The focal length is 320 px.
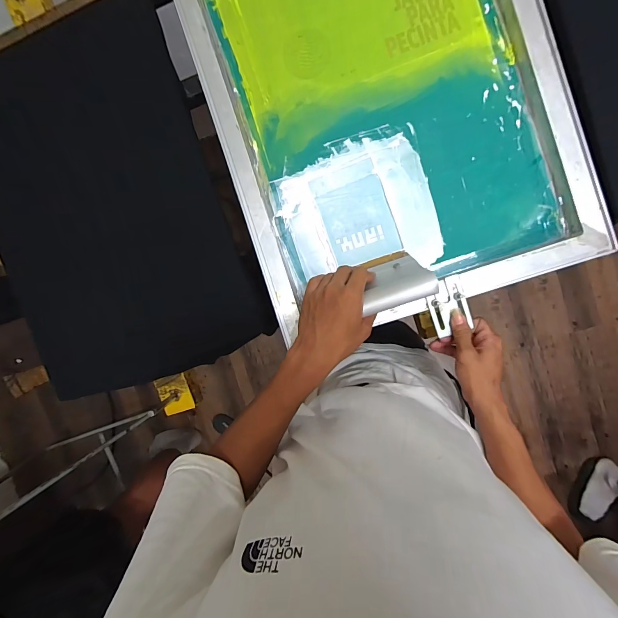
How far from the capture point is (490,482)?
0.26 metres

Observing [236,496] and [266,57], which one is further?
[266,57]

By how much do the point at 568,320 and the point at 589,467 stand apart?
61.7 cm

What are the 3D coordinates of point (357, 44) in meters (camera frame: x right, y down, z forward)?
(0.072, -0.389, 0.470)

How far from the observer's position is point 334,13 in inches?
18.55

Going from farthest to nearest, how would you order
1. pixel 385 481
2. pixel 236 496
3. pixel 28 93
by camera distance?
pixel 28 93
pixel 236 496
pixel 385 481

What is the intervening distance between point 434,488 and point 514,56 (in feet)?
1.85

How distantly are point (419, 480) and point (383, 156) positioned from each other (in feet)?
1.40

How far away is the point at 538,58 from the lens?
1.389 feet

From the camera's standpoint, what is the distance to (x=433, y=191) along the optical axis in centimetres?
47.0

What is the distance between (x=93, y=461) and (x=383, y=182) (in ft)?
5.49

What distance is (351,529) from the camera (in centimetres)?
20.9

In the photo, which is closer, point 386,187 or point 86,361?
point 386,187

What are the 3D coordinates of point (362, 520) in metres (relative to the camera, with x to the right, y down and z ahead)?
(0.037, 0.144, 0.216)

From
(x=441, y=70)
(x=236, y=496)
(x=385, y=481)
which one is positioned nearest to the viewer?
(x=385, y=481)

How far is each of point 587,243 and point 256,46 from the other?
556mm

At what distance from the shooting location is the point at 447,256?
1.557ft

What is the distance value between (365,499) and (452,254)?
0.37 meters

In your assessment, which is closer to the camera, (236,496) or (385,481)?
(385,481)

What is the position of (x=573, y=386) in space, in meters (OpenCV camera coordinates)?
(1.097, 0.323, 1.324)

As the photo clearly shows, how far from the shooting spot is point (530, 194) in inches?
17.90

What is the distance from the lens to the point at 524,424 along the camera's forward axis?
1338mm

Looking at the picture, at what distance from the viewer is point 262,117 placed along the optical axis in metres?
0.49
